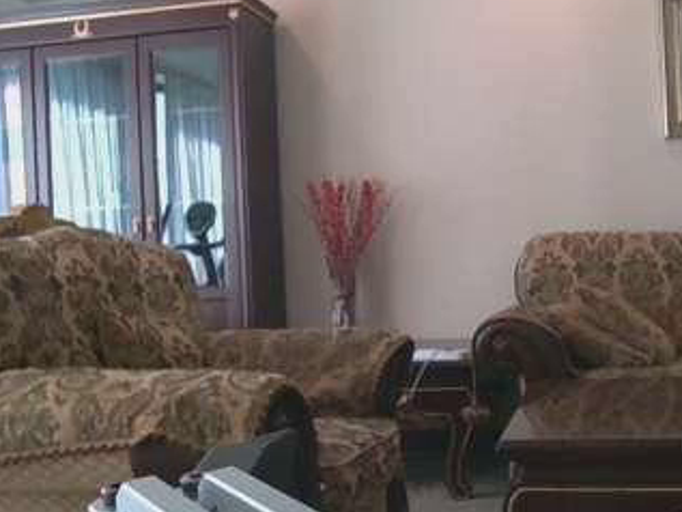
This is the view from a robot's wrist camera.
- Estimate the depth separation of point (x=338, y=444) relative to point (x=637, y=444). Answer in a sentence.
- The range offset of point (x=338, y=444) beyond point (x=637, y=444) is 0.43 m.
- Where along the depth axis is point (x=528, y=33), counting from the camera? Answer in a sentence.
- In camera coordinates, point (x=528, y=33) has a depth of 3.72 m.
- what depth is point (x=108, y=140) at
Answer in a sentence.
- The depth of point (x=108, y=140) is 3.91 m.
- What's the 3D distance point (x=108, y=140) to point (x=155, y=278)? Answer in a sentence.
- Point (x=155, y=278) lies at a distance from point (x=108, y=140) of about 1.64 m.
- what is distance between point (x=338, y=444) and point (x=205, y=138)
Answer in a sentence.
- In the real scene, point (x=338, y=444) and point (x=205, y=138) are separated by 2.10 m, point to point.
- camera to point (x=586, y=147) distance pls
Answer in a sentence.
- The distance from the camera to point (x=586, y=147) is 3.64 m.
